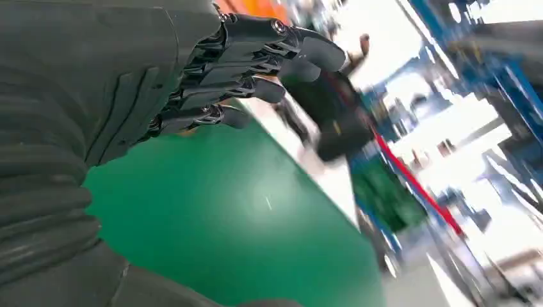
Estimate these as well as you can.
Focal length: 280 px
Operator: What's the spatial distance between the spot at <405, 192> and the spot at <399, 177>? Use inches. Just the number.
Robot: 6.1
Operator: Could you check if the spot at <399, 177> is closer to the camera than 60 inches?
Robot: No.
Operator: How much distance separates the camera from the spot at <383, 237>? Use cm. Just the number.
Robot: 279.6
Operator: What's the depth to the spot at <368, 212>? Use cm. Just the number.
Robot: 274.7
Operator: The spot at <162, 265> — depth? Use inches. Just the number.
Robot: 13.5
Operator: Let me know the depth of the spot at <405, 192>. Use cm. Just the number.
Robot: 257.4
